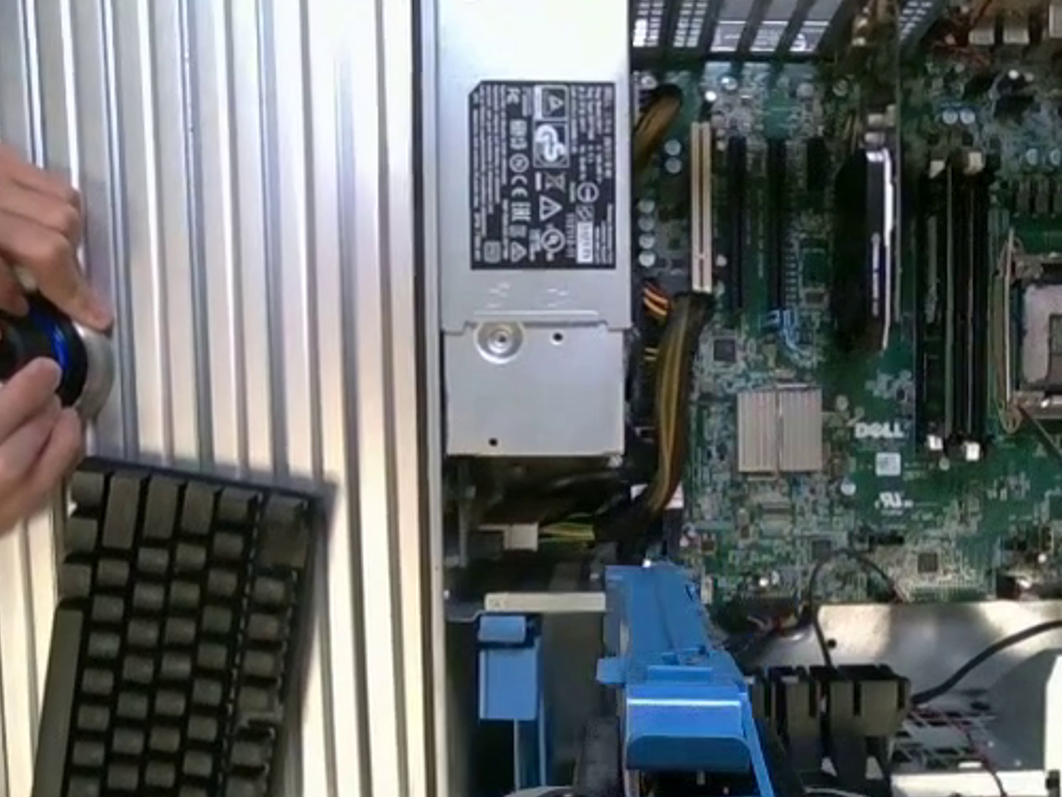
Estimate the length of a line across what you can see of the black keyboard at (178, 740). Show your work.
Real size: about 12.1 cm
Edge pixels: (43, 722), (274, 754)
Apparent size = sqrt((274 - 43)^2 + (754 - 722)^2) = 233 px
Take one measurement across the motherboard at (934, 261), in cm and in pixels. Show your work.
Real size: about 29.3 cm
Edge pixels: (931, 48), (940, 599)
Apparent size = sqrt((940 - 931)^2 + (599 - 48)^2) = 551 px
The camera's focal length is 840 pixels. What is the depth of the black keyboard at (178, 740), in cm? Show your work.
Distance = focal length * real size / apparent size = 840 * 12.1 / 233 = 43.6 cm
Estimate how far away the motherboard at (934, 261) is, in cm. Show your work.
Distance = focal length * real size / apparent size = 840 * 29.3 / 551 = 44.7 cm
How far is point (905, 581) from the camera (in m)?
0.453
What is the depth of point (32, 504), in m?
0.418
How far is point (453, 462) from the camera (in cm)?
31.3
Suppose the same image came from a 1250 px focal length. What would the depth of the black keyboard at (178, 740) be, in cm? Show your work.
Distance = focal length * real size / apparent size = 1250 * 12.1 / 233 = 64.9 cm
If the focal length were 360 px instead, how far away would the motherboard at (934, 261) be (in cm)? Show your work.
Distance = focal length * real size / apparent size = 360 * 29.3 / 551 = 19.1 cm
